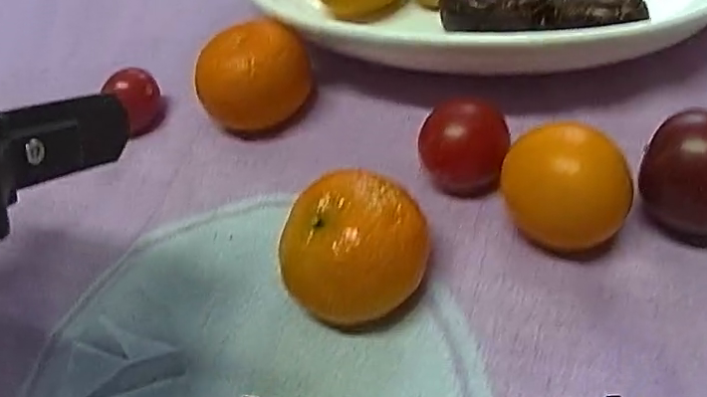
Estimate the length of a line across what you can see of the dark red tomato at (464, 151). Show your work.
Actual size ≈ 3.0 cm
Edges: (464, 99), (464, 194)
Size in the image = 194 - 99 = 95 px
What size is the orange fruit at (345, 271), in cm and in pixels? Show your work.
Actual size ≈ 4.3 cm
Edges: (325, 323), (384, 177)
Size in the image = √((384 - 325)² + (323 - 177)²) = 157 px
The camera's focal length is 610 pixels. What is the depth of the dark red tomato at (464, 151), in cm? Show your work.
Depth = focal length × actual size / size in the image = 610 × 3.0 / 95 = 19.3 cm
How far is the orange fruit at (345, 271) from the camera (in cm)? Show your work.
Depth = focal length × actual size / size in the image = 610 × 4.3 / 157 = 16.7 cm
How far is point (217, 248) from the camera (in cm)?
19.9
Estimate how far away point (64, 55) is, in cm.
30.1
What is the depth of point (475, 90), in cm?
23.3
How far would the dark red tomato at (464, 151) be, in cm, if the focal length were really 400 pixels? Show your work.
Depth = focal length × actual size / size in the image = 400 × 3.0 / 95 = 12.6 cm
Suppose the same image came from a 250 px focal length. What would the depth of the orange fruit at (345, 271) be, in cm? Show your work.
Depth = focal length × actual size / size in the image = 250 × 4.3 / 157 = 6.8 cm
